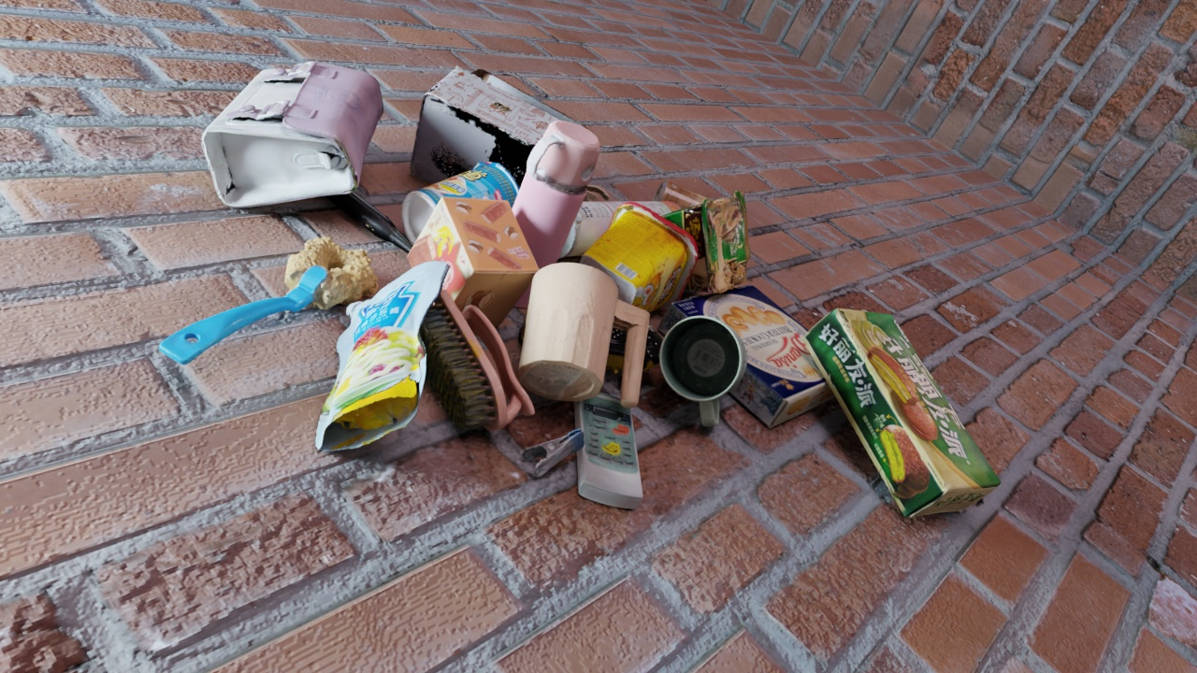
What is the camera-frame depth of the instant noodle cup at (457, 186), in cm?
95.5
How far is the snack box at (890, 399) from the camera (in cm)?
96.1
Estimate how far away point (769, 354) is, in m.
0.999
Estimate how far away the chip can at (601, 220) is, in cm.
110.4
